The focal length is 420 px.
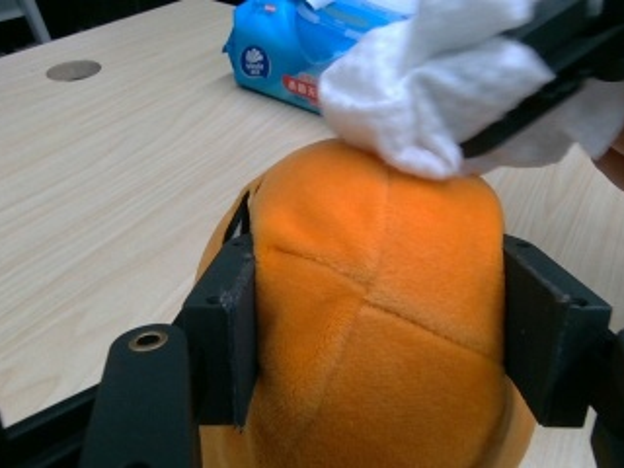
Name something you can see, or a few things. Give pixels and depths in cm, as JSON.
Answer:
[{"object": "bunched white wet wipe", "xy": [422, 88], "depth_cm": 8.3}]

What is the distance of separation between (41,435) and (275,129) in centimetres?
31.3

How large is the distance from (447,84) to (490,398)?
61mm

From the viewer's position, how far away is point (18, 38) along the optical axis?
179.9 centimetres

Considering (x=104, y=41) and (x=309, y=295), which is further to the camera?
(x=104, y=41)

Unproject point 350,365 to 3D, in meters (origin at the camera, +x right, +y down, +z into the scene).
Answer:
(0.007, 0.024, 0.076)

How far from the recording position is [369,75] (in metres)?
0.085

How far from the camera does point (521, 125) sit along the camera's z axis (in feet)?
0.297

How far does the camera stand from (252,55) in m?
0.368

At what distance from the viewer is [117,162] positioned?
1.050ft

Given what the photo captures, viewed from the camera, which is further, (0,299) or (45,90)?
(45,90)

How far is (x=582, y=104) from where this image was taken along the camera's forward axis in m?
0.102

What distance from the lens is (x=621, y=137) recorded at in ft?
0.484

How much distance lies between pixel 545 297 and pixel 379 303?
0.097 feet

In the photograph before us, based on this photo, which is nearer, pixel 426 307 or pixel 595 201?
pixel 426 307

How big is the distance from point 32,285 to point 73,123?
0.174 meters

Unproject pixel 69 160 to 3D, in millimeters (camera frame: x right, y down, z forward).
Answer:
(-179, -54, 323)

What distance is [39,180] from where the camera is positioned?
1.002ft
